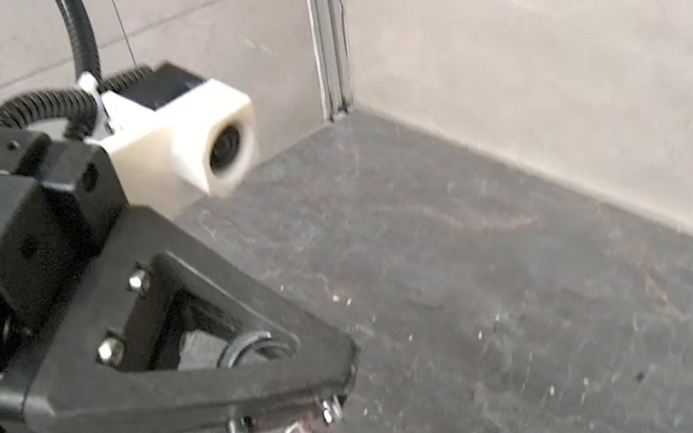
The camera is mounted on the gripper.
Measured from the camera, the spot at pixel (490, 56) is 0.67 metres away.
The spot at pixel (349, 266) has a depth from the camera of 0.57 metres.
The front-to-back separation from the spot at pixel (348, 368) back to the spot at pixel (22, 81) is 0.47 metres.
